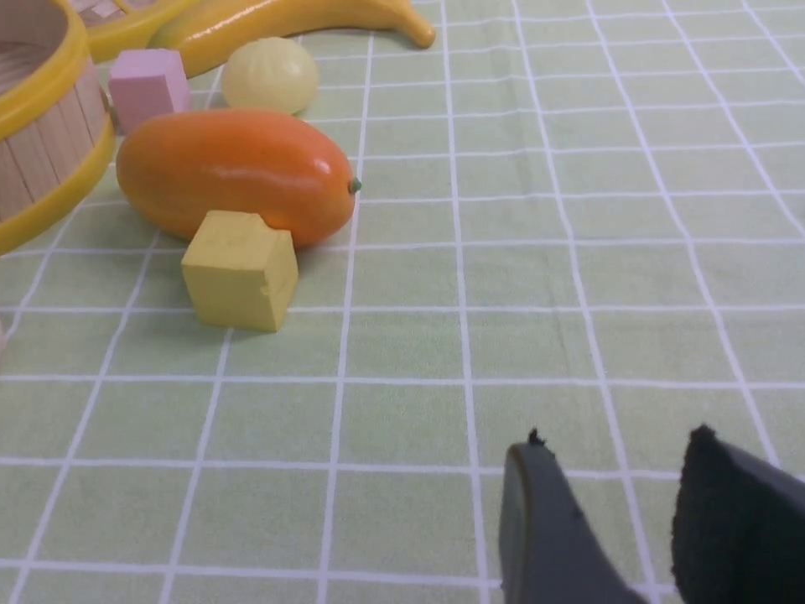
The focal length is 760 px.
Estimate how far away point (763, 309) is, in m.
0.301
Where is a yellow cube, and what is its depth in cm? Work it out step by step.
Pixel: (238, 262)
Edges: (233, 327), (246, 213)
Apparent size = sqrt((246 - 233)^2 + (327 - 213)^2) = 115 px
Physical size ≈ 4.8 cm
Depth = focal length * physical size / apparent size = 760 * 4.8 / 115 = 31.7 cm
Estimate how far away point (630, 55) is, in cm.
45.2
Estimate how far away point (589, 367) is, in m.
0.290
